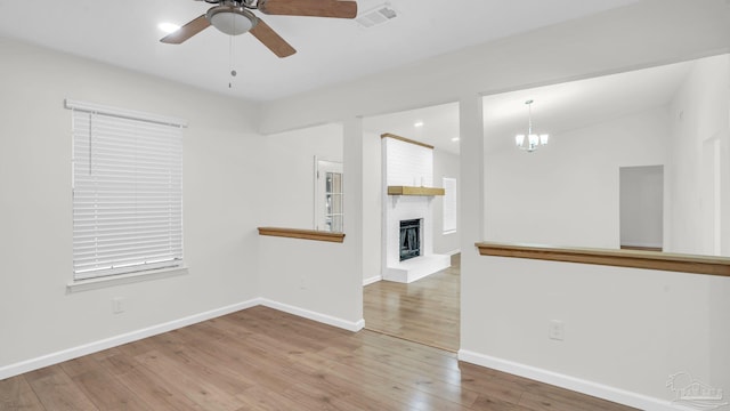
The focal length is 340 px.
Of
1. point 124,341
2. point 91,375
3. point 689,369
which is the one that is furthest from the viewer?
point 124,341

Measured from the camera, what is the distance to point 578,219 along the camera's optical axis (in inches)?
284

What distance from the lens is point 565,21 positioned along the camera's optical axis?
2.36 metres

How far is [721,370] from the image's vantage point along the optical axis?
1.96 meters

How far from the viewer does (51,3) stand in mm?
2109

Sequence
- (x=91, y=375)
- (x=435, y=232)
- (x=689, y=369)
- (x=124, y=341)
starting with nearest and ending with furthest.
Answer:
1. (x=689, y=369)
2. (x=91, y=375)
3. (x=124, y=341)
4. (x=435, y=232)

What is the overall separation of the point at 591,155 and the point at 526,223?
6.24 feet

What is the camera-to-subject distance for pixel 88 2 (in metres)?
2.09

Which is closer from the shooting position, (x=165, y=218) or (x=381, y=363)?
(x=381, y=363)

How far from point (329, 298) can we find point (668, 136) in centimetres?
687

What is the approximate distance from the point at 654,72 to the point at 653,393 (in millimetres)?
3943

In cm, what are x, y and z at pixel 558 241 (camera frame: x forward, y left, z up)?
(749, -428, -79)

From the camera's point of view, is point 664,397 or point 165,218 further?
point 165,218

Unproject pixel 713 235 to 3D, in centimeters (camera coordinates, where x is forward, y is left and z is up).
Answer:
(342, -352, -31)

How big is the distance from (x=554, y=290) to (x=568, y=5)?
1912mm

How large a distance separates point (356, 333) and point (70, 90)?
3368mm

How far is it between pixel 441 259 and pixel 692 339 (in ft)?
15.0

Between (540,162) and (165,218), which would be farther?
(540,162)

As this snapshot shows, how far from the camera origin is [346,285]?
3572mm

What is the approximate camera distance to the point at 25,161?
2.68 m

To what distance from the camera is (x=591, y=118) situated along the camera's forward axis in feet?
21.1

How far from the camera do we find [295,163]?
4.84m

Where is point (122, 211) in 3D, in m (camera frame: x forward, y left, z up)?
(3.19, 2.28, -0.06)
